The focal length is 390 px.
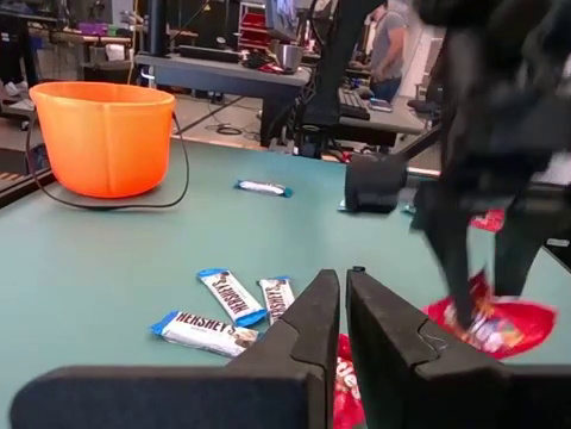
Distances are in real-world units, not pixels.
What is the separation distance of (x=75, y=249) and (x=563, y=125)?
43.3 centimetres

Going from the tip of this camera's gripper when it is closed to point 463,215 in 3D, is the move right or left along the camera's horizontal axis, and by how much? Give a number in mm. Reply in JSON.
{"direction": "right", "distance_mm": 94}

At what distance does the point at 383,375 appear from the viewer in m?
0.069

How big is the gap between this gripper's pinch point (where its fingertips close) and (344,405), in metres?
0.191

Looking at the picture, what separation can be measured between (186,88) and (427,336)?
1.232 meters

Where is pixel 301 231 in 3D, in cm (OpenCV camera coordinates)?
(2.2, 2.3, 50.8)

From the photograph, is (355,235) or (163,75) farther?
(163,75)

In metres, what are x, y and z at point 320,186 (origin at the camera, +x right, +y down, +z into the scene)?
(0.063, -0.049, 0.675)

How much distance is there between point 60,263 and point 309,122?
48.1cm

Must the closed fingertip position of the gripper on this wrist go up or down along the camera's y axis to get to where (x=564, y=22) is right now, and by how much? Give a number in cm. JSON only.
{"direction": "up", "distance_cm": 12.5}

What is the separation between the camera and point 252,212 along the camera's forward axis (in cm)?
54.6

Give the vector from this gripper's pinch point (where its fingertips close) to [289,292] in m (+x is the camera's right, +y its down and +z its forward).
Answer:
(-0.012, 0.055, 0.264)

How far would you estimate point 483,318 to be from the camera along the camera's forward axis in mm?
223

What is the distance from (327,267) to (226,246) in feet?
0.394

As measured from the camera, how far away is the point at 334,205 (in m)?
0.603

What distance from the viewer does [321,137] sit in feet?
2.470

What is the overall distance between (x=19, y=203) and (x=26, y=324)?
0.818 feet

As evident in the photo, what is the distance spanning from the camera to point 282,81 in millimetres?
1058

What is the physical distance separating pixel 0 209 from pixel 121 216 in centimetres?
13.8

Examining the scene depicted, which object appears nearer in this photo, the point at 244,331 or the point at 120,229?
the point at 244,331

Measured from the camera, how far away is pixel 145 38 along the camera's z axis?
3.650 feet

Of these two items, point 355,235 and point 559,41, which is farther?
point 355,235

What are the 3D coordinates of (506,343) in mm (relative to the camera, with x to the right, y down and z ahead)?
(126, 74, 210)

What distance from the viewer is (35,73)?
386.5 cm

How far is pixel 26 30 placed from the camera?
365.6 cm

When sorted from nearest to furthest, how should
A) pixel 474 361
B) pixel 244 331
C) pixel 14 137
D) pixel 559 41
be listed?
1. pixel 474 361
2. pixel 559 41
3. pixel 244 331
4. pixel 14 137

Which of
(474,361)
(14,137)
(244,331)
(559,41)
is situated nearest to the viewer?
(474,361)
